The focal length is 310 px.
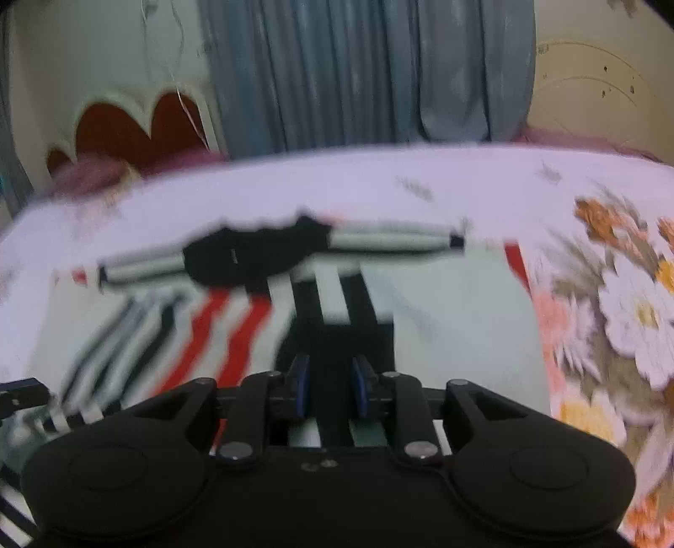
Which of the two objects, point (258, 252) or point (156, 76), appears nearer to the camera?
point (258, 252)

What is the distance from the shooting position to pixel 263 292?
0.846 feet

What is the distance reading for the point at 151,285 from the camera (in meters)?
0.285

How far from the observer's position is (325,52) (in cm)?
113.3

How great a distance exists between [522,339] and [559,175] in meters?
0.362

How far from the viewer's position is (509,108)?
1.164 meters

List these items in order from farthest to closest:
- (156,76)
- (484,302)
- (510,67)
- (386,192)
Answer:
1. (156,76)
2. (510,67)
3. (386,192)
4. (484,302)

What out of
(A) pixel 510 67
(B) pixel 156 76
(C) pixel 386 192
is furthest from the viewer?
(B) pixel 156 76

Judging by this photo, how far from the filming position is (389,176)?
1.295 ft

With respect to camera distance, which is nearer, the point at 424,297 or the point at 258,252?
the point at 424,297

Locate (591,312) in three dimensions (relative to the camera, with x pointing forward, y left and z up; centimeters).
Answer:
(20.0, -22.5, -2.4)

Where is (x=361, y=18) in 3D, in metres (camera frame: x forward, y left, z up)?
(1.017, -0.138, 1.194)

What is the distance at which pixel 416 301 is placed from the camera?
0.756 feet

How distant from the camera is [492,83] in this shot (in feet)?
3.618

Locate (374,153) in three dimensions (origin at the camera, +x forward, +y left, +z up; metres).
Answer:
(0.467, -0.071, 0.211)

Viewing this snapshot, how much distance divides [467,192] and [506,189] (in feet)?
0.208

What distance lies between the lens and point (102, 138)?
1359mm

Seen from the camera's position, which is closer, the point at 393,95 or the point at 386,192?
the point at 386,192

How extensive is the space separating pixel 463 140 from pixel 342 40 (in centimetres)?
74.6

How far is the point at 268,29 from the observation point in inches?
41.27

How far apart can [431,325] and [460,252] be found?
90mm

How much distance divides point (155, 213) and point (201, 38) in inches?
53.74

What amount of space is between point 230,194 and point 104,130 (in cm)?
170.2
